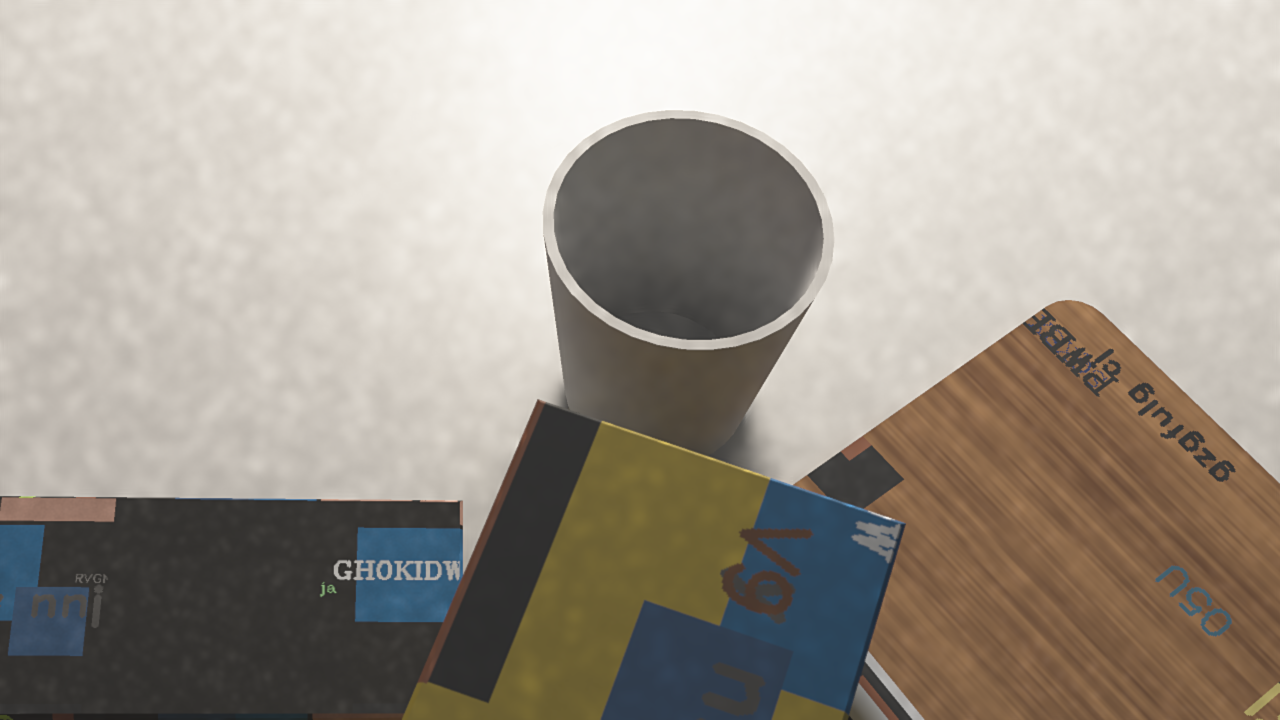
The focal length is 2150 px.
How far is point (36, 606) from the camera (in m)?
0.521
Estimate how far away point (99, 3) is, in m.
0.723
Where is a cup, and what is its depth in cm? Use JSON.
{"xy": [680, 269], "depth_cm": 65.9}
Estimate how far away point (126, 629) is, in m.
0.520
